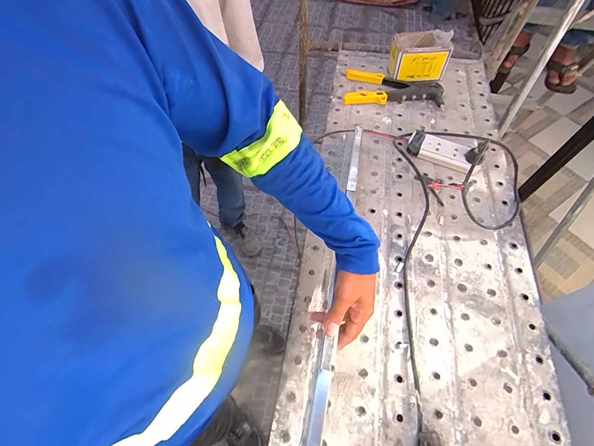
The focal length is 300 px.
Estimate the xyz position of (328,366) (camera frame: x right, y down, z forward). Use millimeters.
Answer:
(40, 181, 382)

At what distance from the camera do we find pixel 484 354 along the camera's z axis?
0.474 meters

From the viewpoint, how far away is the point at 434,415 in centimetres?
43.3

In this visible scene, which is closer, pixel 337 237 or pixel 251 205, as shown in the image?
pixel 337 237

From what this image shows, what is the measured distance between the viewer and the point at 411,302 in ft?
1.702

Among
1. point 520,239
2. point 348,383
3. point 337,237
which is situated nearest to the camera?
point 337,237

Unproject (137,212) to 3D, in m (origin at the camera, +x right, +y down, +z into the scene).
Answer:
(-0.108, -0.007, 0.205)

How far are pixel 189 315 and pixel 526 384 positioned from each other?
0.503 m

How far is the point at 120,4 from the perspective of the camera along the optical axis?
0.186 m

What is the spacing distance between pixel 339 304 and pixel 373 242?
0.308 ft

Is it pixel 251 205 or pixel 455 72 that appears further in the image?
pixel 251 205

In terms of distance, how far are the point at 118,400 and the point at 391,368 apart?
0.384 meters

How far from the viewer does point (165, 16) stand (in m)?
0.226

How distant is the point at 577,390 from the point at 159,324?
611mm

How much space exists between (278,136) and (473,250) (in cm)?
43.7

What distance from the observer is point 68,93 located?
162 millimetres

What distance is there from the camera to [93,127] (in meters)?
0.174

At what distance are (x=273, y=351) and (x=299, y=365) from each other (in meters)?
0.849

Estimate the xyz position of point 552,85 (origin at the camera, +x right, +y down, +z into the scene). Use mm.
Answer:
(1007, -540, 1193)

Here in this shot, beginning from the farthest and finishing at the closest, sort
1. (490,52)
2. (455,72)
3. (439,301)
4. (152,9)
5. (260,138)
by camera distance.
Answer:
1. (490,52)
2. (455,72)
3. (439,301)
4. (260,138)
5. (152,9)

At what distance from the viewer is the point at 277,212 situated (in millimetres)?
1687

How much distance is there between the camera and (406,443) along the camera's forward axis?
16.49 inches

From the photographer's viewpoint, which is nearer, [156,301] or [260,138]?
[156,301]
